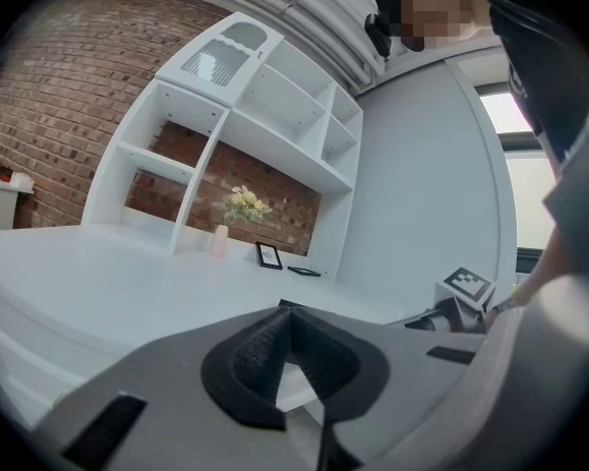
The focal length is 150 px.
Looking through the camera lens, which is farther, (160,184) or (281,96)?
(281,96)

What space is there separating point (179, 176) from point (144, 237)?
0.231m

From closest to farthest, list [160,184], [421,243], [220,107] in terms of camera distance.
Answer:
[220,107] → [160,184] → [421,243]

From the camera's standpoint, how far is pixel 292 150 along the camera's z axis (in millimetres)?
569

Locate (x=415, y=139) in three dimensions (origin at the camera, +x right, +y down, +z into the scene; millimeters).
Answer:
(852, -658, 806)

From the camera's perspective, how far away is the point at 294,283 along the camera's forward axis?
50.2cm

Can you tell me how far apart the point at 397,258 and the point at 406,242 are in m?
0.107

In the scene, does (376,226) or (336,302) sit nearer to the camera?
(336,302)

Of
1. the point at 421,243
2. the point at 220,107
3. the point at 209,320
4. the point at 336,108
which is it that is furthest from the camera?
the point at 336,108

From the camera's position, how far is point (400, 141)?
35.43 inches

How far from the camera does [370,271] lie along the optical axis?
90.2cm

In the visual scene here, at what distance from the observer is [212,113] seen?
1.292ft

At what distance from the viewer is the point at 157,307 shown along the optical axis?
5.44 inches

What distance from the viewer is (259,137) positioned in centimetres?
52.8

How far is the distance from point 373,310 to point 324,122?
80.9 centimetres

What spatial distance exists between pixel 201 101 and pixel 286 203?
65.7 cm

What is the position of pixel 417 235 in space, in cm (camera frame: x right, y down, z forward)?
(68.7, 0.5, 73.3)

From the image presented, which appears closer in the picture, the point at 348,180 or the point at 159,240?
the point at 159,240

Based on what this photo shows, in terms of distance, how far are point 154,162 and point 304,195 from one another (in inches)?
32.04

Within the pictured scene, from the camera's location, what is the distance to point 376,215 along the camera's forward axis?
0.957 m

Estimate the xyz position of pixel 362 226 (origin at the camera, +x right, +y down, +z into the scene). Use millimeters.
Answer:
(475, -62, 1022)

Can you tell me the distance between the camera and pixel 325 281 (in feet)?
2.353

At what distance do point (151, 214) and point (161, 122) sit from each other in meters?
0.425
